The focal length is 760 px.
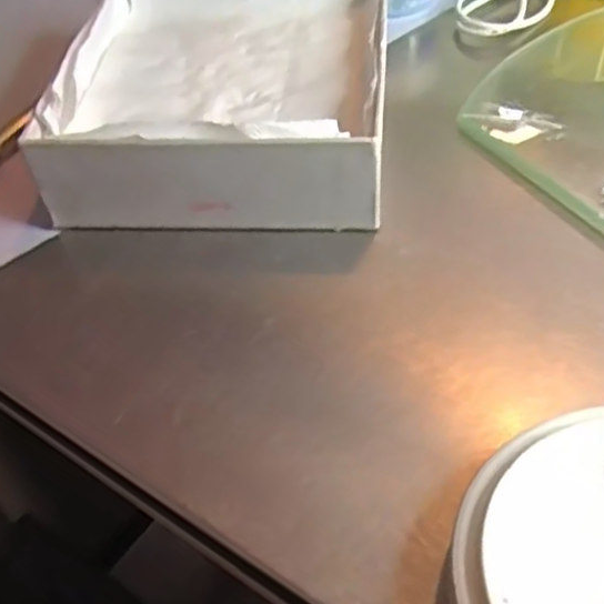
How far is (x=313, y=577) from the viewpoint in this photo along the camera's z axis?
19.4cm

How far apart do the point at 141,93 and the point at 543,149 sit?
0.520 ft

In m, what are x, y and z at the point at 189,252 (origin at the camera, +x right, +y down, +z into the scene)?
(-0.041, -0.018, 0.278)

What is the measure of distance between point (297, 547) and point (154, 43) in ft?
0.72

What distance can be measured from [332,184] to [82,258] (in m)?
0.10

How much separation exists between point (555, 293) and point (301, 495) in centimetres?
11.1

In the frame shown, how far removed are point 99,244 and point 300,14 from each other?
137mm

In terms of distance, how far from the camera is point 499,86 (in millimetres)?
325

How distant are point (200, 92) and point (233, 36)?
4.3cm

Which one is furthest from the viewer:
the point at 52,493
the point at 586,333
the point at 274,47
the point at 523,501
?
the point at 52,493

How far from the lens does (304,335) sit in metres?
0.25

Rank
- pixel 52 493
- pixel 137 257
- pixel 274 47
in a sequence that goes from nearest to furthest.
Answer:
pixel 137 257 → pixel 274 47 → pixel 52 493

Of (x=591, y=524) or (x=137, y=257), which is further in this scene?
(x=137, y=257)

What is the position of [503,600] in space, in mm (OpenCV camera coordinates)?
(44, 66, 167)

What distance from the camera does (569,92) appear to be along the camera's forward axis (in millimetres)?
318

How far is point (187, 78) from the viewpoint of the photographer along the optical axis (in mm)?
306

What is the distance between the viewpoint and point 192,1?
0.34m

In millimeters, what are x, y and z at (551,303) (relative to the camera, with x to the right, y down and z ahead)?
(83, 1, 251)

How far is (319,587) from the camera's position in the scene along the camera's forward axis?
0.19 metres

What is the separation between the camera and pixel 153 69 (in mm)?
307

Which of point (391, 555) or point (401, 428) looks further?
point (401, 428)

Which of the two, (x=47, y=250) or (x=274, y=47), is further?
(x=274, y=47)

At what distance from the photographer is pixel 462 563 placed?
0.578 ft
